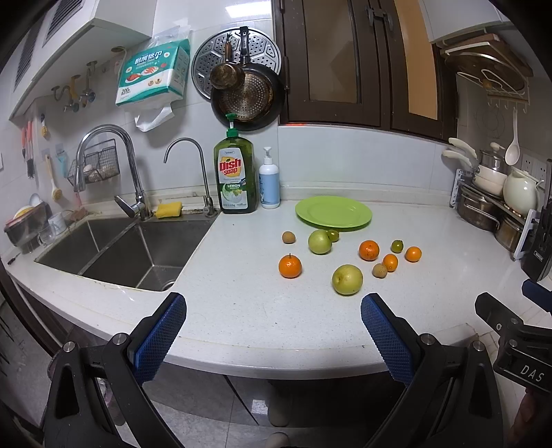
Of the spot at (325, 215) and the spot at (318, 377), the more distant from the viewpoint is the spot at (325, 215).
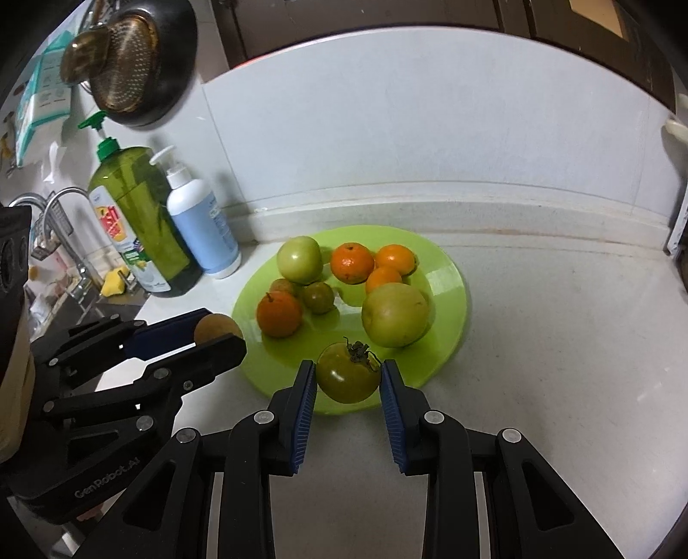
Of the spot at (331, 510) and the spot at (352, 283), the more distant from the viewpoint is the spot at (352, 283).
